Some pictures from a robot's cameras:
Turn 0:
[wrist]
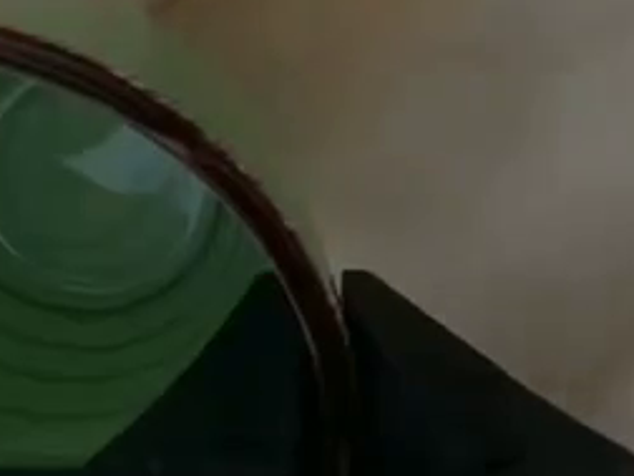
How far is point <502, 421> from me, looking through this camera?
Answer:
6.8 centimeters
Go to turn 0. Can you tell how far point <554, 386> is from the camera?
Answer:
19.9 centimeters
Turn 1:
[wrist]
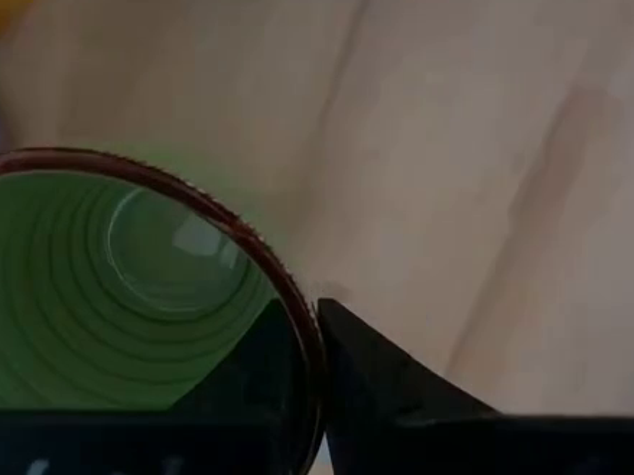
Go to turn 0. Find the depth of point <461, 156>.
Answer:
17.6 centimeters
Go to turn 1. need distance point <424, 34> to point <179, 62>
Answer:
11.2 centimeters
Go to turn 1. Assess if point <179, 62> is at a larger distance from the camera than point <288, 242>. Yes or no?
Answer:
no
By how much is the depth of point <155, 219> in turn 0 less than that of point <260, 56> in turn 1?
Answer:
3.5 centimeters
